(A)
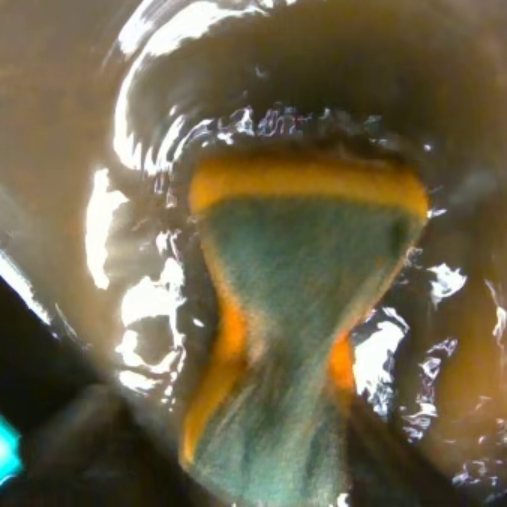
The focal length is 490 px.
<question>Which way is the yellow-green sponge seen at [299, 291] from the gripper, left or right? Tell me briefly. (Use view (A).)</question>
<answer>Hmm, right.</answer>
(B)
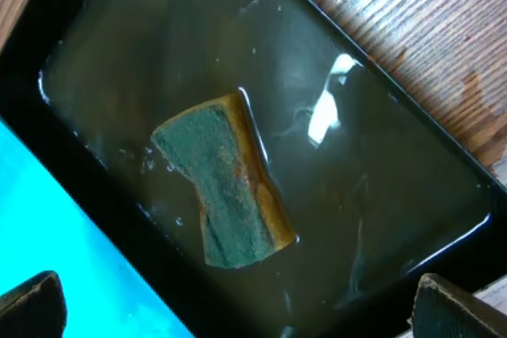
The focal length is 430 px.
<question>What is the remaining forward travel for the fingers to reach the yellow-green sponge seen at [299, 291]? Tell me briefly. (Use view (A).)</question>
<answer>Looks like 2.3 cm.</answer>
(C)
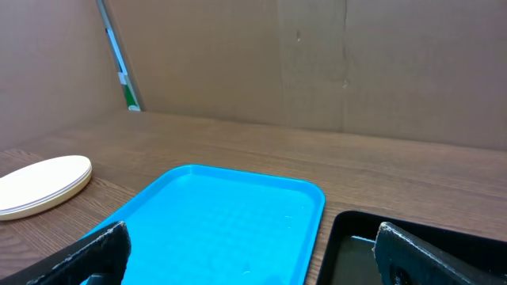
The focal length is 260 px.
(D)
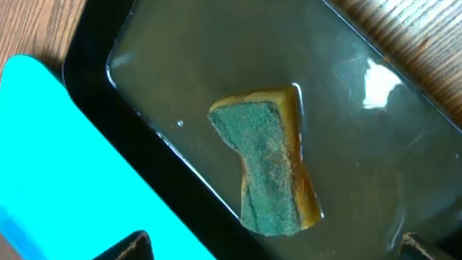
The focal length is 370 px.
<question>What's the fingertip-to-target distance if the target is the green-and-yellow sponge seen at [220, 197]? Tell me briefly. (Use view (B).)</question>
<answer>15.1 cm from the fingertips.</answer>
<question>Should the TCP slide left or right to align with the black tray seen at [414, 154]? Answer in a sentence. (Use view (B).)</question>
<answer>I'd say right.</answer>
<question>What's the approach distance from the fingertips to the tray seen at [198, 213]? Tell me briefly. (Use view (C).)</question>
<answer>24.0 cm along the approach axis.</answer>
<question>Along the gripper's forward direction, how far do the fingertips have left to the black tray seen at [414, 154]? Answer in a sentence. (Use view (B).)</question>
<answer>It's 12.7 cm.</answer>
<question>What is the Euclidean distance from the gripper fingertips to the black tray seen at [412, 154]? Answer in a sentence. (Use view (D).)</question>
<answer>Distance is 14.1 cm.</answer>
